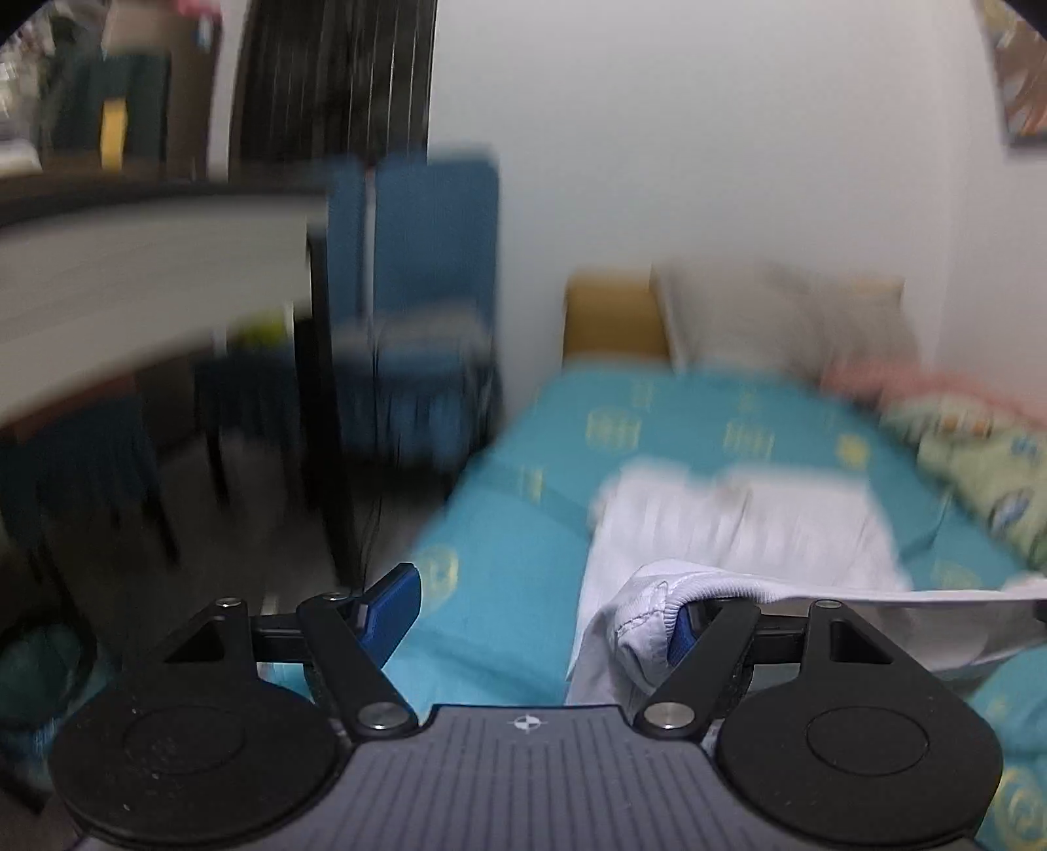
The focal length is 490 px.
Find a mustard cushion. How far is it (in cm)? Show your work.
Pixel: (616, 318)
Edge pixels: (564, 317), (664, 317)
Size in pixels = 664 - 564 = 100 px
True size ≈ 23.8 cm
Distance = focal length · true size / size in pixels = 490 · 23.8 / 100 = 116.6 cm
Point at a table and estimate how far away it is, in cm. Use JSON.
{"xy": [151, 262], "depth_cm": 38.5}
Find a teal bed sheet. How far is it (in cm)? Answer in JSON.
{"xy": [498, 590], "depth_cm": 36.4}
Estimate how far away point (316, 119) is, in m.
1.300
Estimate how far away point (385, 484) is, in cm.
130.7
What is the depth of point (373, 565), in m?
1.021
